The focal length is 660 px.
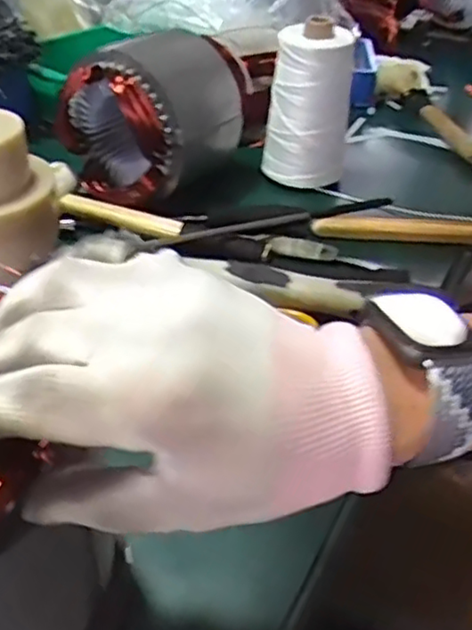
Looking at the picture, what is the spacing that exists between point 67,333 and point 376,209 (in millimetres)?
526

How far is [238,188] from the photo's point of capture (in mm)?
762

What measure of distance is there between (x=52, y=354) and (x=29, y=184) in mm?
365

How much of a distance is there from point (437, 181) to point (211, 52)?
13.11 inches

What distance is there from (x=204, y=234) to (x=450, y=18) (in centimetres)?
86.9

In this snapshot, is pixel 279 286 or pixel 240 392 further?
pixel 279 286

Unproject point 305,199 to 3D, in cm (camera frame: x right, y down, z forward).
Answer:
(7.9, -13.3, 75.4)

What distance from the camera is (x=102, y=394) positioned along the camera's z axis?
0.198 m

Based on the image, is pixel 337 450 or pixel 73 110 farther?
pixel 73 110

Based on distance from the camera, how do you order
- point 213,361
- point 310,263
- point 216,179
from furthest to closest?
point 216,179
point 310,263
point 213,361

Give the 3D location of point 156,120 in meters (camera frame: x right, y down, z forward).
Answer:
(-0.074, -0.181, 0.607)

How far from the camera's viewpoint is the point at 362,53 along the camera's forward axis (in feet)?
3.408

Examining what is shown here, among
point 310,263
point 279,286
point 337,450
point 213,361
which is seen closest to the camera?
point 213,361

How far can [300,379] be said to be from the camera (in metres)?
0.226

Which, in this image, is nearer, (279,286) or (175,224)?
(279,286)

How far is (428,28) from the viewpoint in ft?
3.980

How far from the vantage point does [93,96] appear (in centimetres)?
65.8

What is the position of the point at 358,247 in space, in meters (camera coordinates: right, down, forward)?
(0.124, -0.069, 0.667)

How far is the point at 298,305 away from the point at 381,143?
0.425m

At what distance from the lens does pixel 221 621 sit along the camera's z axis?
353mm

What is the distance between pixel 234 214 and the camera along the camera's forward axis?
652mm

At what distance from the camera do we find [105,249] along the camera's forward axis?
24.5 centimetres

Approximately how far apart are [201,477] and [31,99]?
0.756 meters
